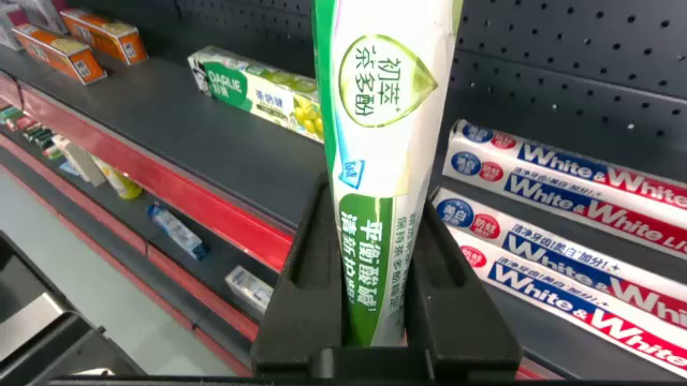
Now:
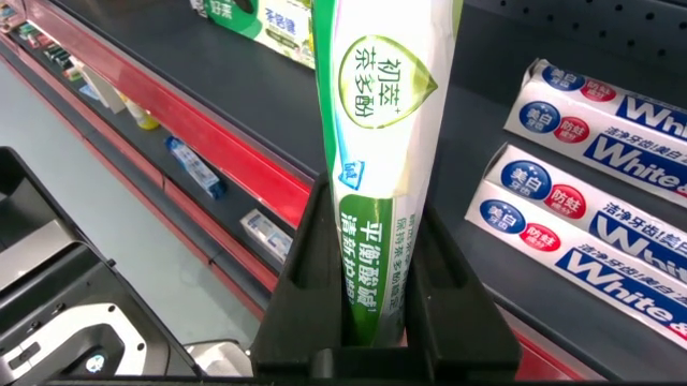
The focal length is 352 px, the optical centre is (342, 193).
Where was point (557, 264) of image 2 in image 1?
[488, 276]
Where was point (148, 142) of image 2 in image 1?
[130, 211]
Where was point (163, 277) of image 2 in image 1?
[144, 349]
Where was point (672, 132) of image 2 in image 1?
[557, 168]
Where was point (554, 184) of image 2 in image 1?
[475, 214]
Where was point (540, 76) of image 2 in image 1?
[460, 133]
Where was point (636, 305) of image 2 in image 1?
[547, 300]
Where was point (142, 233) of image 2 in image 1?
[120, 304]
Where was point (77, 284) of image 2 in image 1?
[68, 355]
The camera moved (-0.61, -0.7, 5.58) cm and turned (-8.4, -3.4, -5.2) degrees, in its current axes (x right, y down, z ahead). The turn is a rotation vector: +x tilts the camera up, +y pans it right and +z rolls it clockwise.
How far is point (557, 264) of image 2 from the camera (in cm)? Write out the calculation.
In image 1: (488, 276)
Lens distortion: small
Corrected for the turn = (488, 276) rotated by (8.4, 3.4, 5.2) degrees = (503, 238)
Parallax in x = 503 - 557 = -54 px
Pixels from centre = 503 - 342 = 161 px
Depth = (focal length × move right - pixels from centre × move ahead) / parallax = (352 × (-0.61) - 161 × 5.58) / (-54) = (-214.72 - 898.38) / (-54) = -1113.1 / (-54) = 20.6 cm
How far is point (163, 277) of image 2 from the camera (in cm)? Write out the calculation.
In image 1: (144, 349)
Lens distortion: small
Corrected for the turn = (144, 349) rotated by (8.4, 3.4, 5.2) degrees = (169, 271)
Parallax in x = 169 - 163 = 6 px, too small to triangulate
Estimated depth ≈ 135.5 cm
